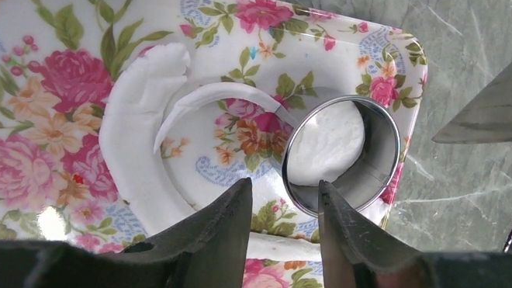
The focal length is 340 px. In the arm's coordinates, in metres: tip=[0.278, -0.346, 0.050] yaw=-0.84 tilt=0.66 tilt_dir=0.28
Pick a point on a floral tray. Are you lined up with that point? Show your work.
Floral tray: at (70, 15)
Going straight down, the gripper lands at: (267, 163)
Offset right in the image ≈ -0.080 m
Offset up in the image ≈ 0.071 m
Image right, in the arm's axes = (cos(yaw), sin(yaw)) = (cos(-0.84), sin(-0.84)) = (0.667, -0.745)
Image up, in the arm's axes = (-sin(yaw), cos(yaw)) = (0.745, 0.667)
Move = offset right * image right + offset up * image up = -0.080 * (0.667, -0.745) + 0.071 * (0.745, 0.667) = (0.000, 0.107) m
New position = tip + move = (0.278, -0.346) + (0.000, 0.107) = (0.278, -0.239) m
Length of the move = sqrt(0.000^2 + 0.107^2) = 0.107 m
Lined up (within 0.02 m)? 0.107 >= 0.02, so no
